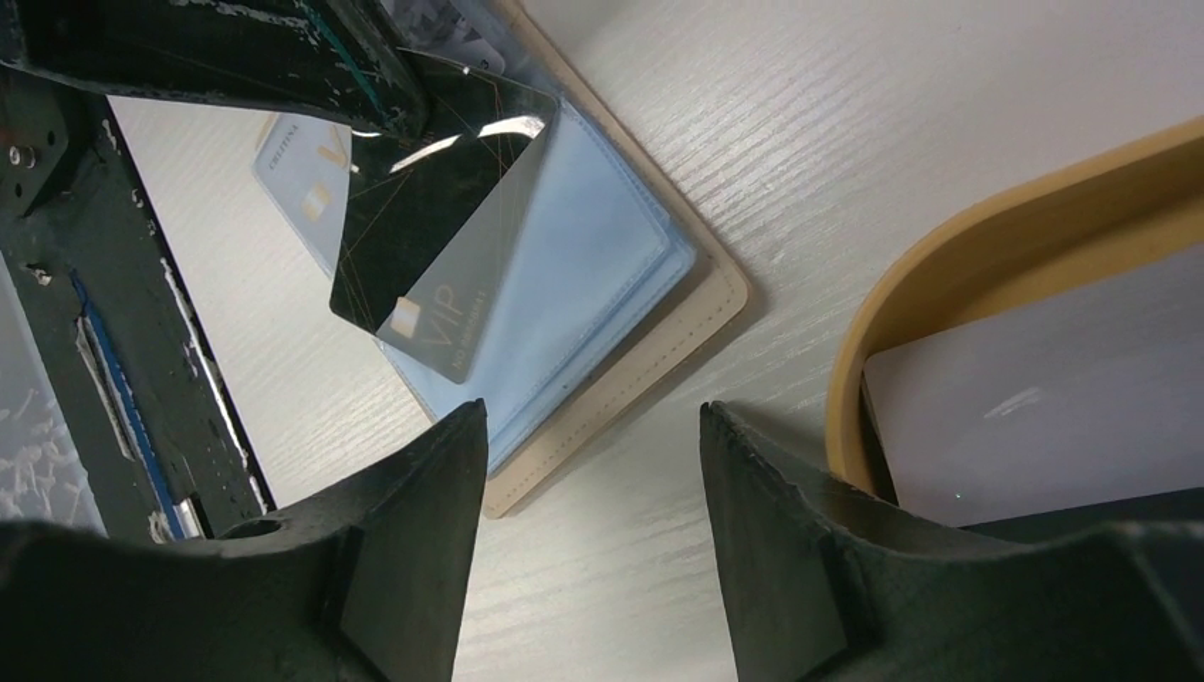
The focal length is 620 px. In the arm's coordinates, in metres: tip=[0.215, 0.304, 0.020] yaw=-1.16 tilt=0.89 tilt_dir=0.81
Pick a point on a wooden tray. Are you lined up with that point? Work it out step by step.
Wooden tray: at (1109, 213)
Going straight down, the gripper lands at: (614, 403)
Gap right in the picture ≈ 0.097 m
Gap up in the picture ≈ 0.043 m
Picture right, in the arm's axes = (cos(yaw), sin(yaw)) = (cos(-1.16), sin(-1.16)) = (0.399, -0.917)
Picture up, in the arm's axes = (-sin(yaw), cos(yaw)) = (0.917, 0.399)
Move = gap right * picture right + gap up * picture up = 0.097 * (0.399, -0.917) + 0.043 * (0.917, 0.399) = (0.078, -0.072) m
Goal = tip + move = (0.215, 0.304) + (0.078, -0.072) = (0.293, 0.232) m
Distance to move = sqrt(0.078^2 + (-0.072)^2) = 0.106 m
Lined up (within 0.02 m)? 0.106 >= 0.02, so no
